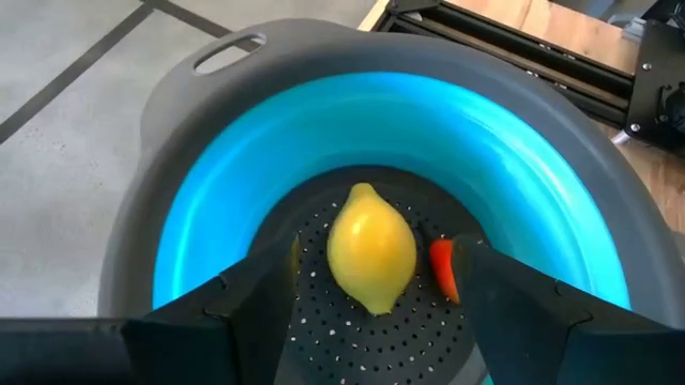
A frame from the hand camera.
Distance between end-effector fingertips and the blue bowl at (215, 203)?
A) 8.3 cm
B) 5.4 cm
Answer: A)
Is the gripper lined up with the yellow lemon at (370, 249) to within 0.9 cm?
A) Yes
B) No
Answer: B)
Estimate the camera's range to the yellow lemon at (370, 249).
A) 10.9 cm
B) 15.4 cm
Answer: B)
